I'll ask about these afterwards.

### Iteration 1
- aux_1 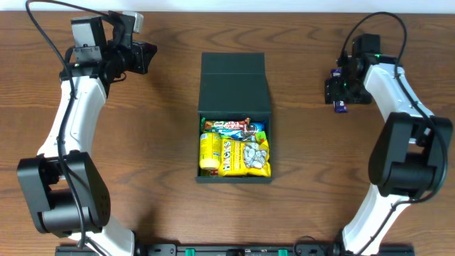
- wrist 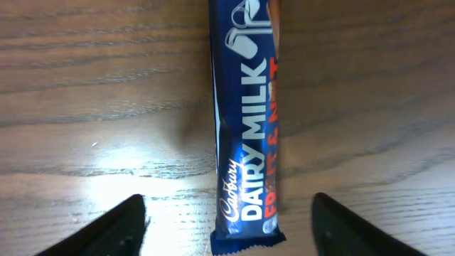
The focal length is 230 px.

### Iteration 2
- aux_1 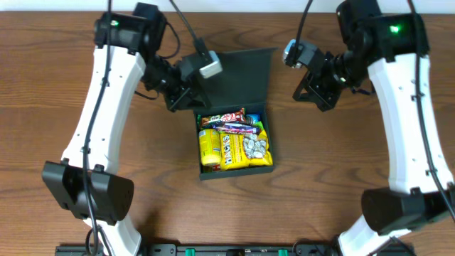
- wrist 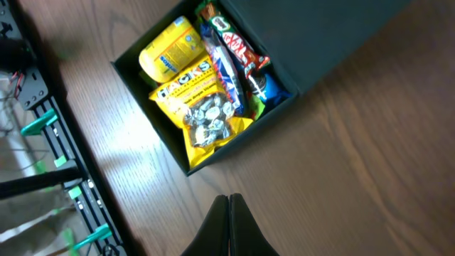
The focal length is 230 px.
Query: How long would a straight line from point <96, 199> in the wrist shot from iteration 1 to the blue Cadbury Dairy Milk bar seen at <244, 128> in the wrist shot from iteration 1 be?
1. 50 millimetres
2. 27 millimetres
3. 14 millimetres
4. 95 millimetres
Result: 4.
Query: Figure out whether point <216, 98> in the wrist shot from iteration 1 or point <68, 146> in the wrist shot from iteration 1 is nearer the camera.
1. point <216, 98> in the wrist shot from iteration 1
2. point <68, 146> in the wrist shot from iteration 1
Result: 1.
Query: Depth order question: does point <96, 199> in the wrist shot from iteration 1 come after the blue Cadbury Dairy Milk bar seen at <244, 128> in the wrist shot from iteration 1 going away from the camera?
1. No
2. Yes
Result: 2.
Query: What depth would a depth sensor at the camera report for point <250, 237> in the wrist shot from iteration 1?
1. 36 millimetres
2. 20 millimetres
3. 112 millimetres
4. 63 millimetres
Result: 3.
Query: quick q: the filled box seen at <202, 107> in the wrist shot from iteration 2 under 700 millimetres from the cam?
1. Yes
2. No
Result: 1.
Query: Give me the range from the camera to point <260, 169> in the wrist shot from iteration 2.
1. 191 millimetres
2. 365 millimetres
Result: 2.
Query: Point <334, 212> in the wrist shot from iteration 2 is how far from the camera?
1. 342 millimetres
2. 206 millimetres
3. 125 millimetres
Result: 1.
